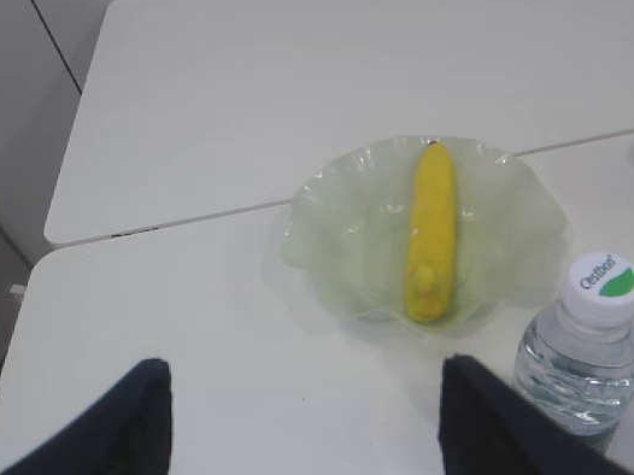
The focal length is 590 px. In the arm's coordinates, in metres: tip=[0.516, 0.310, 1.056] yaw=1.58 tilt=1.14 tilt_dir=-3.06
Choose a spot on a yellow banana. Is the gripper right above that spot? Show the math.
Yellow banana: pixel (428, 286)
Spot straight below the gripper: below the image
Error right in the image ~ 0.055 m
Error up in the image ~ 0.197 m
Image right, in the arm's axes = (cos(yaw), sin(yaw)) = (cos(1.58), sin(1.58)) = (-0.009, 1.000)
Image up, in the arm's axes = (-sin(yaw), cos(yaw)) = (-1.000, -0.009)
Move = error right * image right + error up * image up = 0.055 * (-0.009, 1.000) + 0.197 * (-1.000, -0.009) = (-0.197, 0.053) m
Goal = tip + move = (0.516, 0.310) + (-0.197, 0.053) = (0.319, 0.363) m
Length of the move = sqrt((-0.197)**2 + 0.053**2) = 0.204 m
Lined up (within 0.02 m)? 0.204 >= 0.02, so no
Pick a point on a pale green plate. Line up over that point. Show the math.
Pale green plate: pixel (347, 233)
Spot straight below the gripper: below the image
Error right in the image ~ 0.003 m
Error up in the image ~ 0.323 m
Image right, in the arm's axes = (cos(yaw), sin(yaw)) = (cos(1.58), sin(1.58)) = (-0.009, 1.000)
Image up, in the arm's axes = (-sin(yaw), cos(yaw)) = (-1.000, -0.009)
Move = error right * image right + error up * image up = 0.003 * (-0.009, 1.000) + 0.323 * (-1.000, -0.009) = (-0.323, 0.000) m
Goal = tip + move = (0.516, 0.310) + (-0.323, 0.000) = (0.193, 0.310) m
Length of the move = sqrt((-0.323)**2 + 0.000**2) = 0.323 m
Lined up before the move (within 0.02 m)? 0.323 >= 0.02, so no
